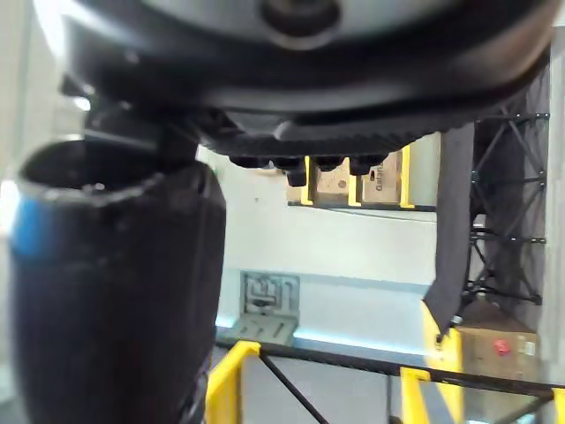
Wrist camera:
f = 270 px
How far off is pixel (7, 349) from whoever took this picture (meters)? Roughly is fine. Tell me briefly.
Pixel (7, 349) sits 0.04 m from the camera.
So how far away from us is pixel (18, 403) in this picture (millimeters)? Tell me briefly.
From where the picture was taken, pixel (18, 403) is about 42 mm away.
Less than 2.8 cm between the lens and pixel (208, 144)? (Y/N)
N
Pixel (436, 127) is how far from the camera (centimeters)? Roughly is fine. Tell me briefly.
In camera coordinates, pixel (436, 127) has a depth of 6 cm.
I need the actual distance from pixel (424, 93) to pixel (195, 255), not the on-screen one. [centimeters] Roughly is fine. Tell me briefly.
Pixel (424, 93) and pixel (195, 255) sit about 6 cm from each other.
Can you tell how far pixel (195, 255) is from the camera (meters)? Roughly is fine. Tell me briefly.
From the viewpoint of this photo, pixel (195, 255) is 0.06 m away.
